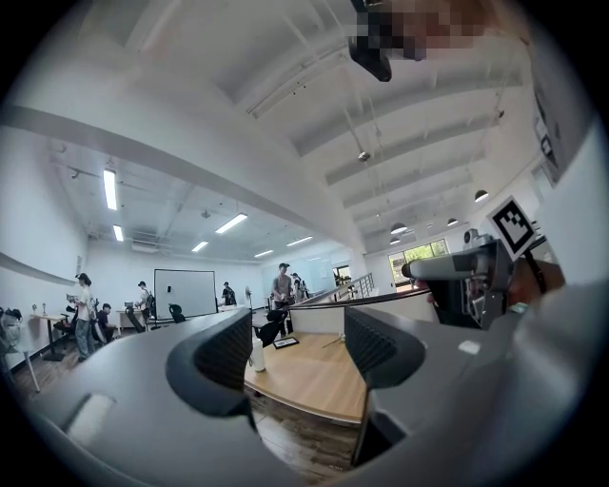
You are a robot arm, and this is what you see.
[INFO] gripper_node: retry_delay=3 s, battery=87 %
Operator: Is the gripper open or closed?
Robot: The gripper is open, with a wide gap between its two jaws.
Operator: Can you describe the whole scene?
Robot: This is a fisheye view of a large white room with a high ceiling, strip lights and hanging lamps. A light wooden table is seen between two dark gripper jaws, and several people are standing or sitting further back near a whiteboard. On the right there is another device with a black and white square marker.
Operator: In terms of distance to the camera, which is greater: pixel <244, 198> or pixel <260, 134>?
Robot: Pixel <260, 134>.
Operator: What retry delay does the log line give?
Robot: 3 s
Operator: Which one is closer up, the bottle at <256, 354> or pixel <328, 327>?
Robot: The bottle at <256, 354>.
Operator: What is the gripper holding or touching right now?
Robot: The gripper isn't holding anything; the space between its jaws is empty.
